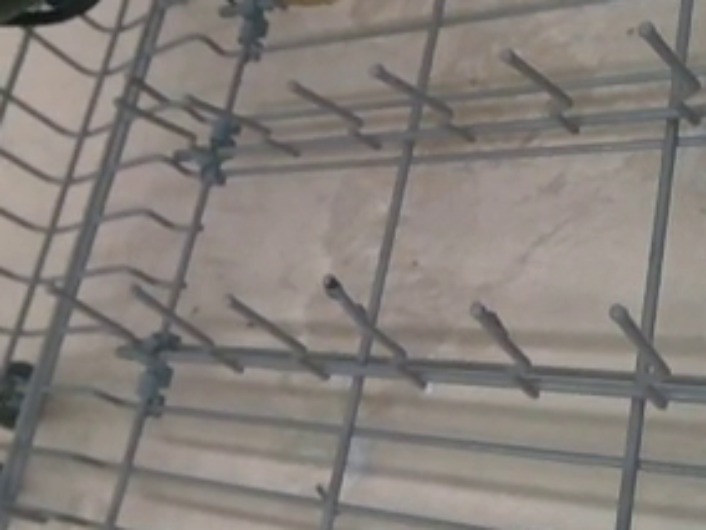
[request] quick check: the spot at pixel (x=128, y=352) or the spot at pixel (x=682, y=503) closer to cam?
[reply] The spot at pixel (x=682, y=503), I think.
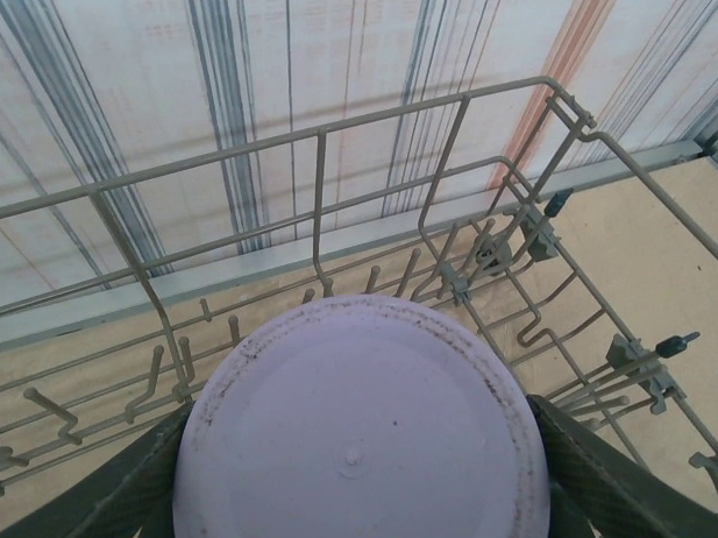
[request] quick check: the spot at pixel (x=203, y=415) or the spot at pixel (x=244, y=250) closer to cam?
[reply] The spot at pixel (x=203, y=415), I think.
